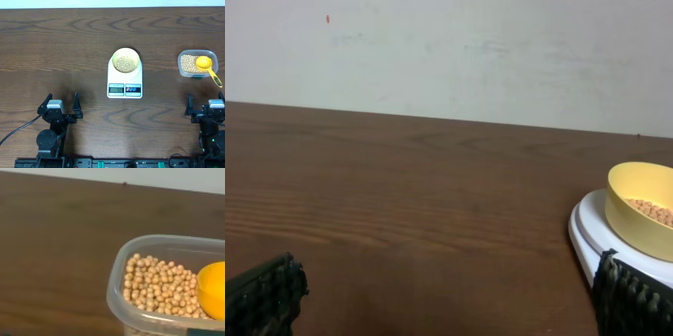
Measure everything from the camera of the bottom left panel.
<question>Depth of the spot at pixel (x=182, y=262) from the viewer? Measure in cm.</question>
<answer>32.7 centimetres</answer>
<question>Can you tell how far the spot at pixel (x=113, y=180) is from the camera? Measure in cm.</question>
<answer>61.4 centimetres</answer>
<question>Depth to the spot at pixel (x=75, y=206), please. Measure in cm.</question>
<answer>53.5 centimetres</answer>
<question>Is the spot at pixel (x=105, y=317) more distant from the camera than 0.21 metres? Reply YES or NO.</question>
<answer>YES</answer>
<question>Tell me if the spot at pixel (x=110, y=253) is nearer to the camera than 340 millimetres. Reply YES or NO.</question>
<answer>NO</answer>
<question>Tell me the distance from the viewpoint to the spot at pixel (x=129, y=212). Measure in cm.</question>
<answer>52.7 centimetres</answer>
